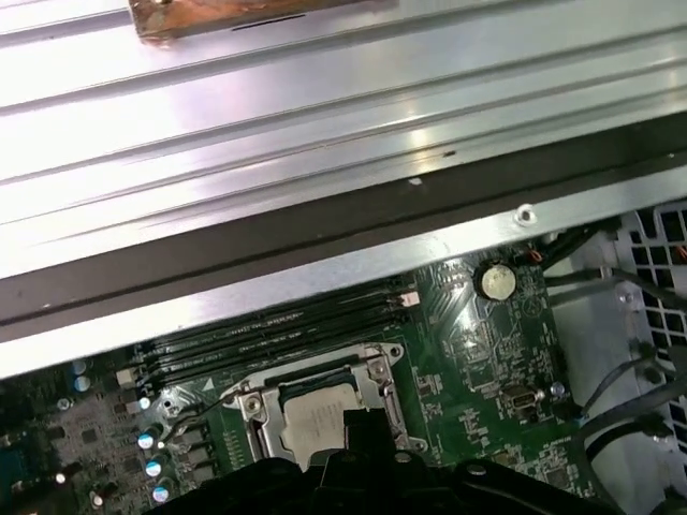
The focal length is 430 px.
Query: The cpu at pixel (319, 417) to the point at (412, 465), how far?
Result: Approximately 12 cm.
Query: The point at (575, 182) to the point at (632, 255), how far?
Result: Approximately 21 cm.
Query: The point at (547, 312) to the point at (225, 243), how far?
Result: Approximately 22 cm.
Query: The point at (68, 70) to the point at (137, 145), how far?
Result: Approximately 6 cm.
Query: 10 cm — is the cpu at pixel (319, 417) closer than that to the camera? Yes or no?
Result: No
